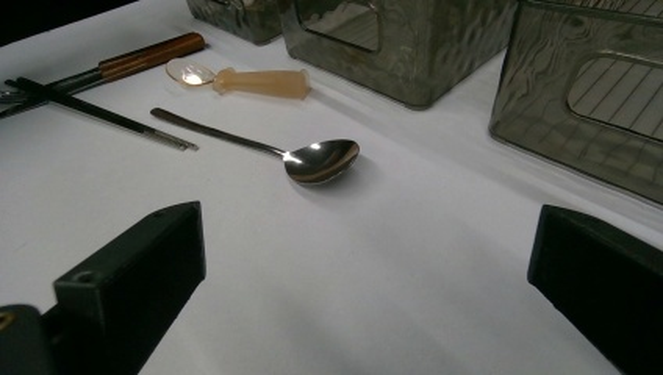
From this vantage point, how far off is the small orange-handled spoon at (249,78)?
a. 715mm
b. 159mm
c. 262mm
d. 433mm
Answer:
c. 262mm
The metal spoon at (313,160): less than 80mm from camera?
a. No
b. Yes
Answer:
a. No
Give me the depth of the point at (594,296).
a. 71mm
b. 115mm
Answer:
a. 71mm
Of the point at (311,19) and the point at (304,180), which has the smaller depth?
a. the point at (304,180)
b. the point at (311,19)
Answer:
a. the point at (304,180)
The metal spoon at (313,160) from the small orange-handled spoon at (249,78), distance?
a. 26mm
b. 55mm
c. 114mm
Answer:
c. 114mm
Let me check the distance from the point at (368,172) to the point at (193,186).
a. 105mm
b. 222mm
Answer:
a. 105mm
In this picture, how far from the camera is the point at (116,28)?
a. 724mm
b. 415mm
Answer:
b. 415mm
